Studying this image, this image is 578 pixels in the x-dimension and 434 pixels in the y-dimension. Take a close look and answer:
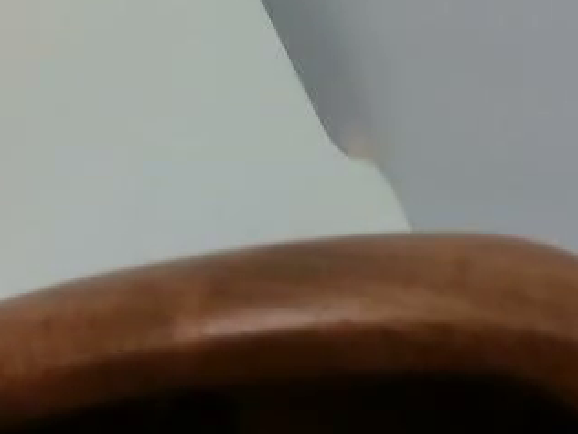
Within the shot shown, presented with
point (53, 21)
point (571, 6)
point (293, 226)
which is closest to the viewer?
point (53, 21)

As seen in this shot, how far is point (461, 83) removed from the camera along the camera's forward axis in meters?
0.54

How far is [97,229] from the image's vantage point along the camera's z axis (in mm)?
437

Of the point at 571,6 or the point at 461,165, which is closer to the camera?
the point at 571,6

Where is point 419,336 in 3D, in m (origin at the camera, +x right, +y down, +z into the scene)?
(0.012, 0.011, 0.108)

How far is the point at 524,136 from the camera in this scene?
0.54 metres

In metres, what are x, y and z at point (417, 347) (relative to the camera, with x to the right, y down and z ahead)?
(0.012, 0.012, 0.108)

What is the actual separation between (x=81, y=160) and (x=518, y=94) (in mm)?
214

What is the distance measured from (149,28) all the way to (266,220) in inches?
4.43

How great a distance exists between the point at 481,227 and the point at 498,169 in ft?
0.15

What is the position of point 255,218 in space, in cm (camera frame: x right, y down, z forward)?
(-1.6, 0.1, 51.8)

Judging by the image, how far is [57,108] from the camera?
16.56 inches

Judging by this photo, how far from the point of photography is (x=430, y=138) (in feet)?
1.89

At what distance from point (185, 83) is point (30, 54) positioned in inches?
3.45

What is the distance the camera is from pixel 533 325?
107 millimetres

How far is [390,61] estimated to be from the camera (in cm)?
55.2

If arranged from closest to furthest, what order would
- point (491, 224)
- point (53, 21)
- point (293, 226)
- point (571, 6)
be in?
point (53, 21), point (571, 6), point (293, 226), point (491, 224)

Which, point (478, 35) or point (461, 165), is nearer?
point (478, 35)

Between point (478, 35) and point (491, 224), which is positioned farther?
point (491, 224)

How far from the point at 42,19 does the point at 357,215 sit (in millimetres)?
227

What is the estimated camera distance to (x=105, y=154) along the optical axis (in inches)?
17.35

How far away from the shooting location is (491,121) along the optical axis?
54.8cm

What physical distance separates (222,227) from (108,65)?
9.6cm
